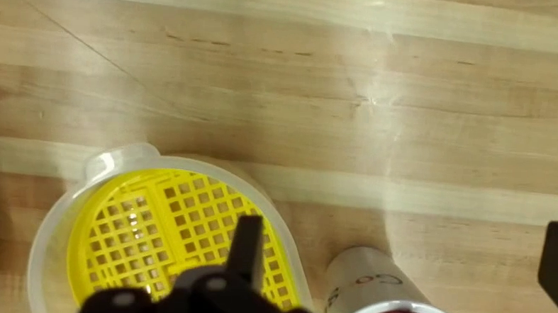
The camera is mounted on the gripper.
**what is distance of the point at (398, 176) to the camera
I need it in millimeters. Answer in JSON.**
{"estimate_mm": 391}

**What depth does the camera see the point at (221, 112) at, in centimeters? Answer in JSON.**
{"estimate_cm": 38.7}

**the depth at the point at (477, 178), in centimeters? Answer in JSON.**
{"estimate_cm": 39.0}

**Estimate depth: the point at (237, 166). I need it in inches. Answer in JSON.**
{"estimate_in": 15.5}

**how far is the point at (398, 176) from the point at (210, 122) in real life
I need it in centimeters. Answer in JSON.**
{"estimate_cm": 14.7}

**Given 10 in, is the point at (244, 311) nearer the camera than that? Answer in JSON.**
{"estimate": true}

